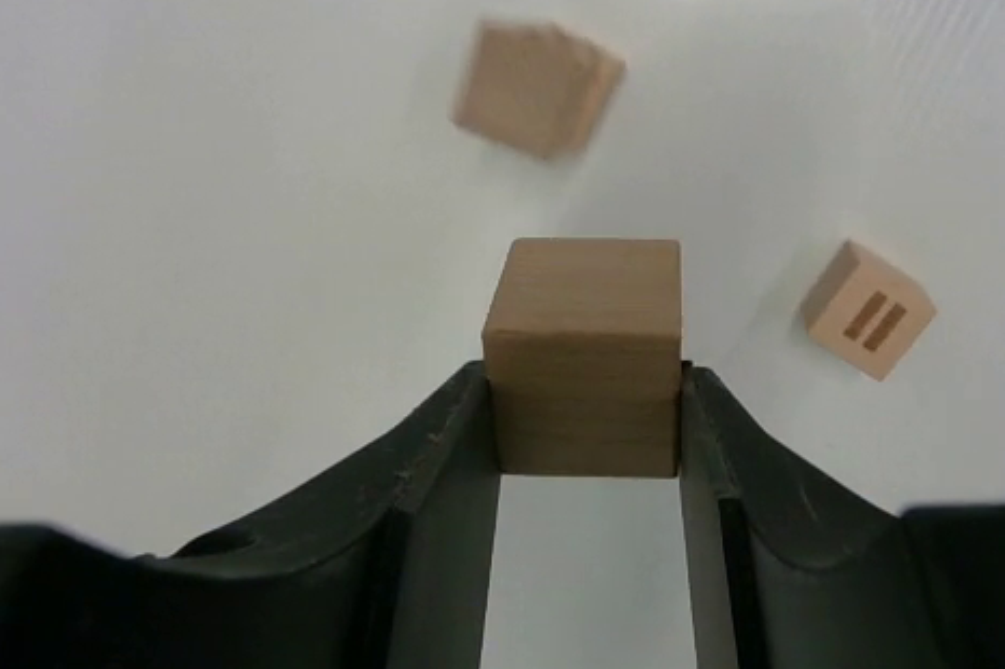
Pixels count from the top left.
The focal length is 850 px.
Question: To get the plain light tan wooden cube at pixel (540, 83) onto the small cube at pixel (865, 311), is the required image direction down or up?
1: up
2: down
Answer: 2

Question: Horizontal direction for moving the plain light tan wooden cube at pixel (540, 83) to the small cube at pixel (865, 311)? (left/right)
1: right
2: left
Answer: 1

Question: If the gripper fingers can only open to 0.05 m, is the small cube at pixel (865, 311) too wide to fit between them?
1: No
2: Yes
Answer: 1

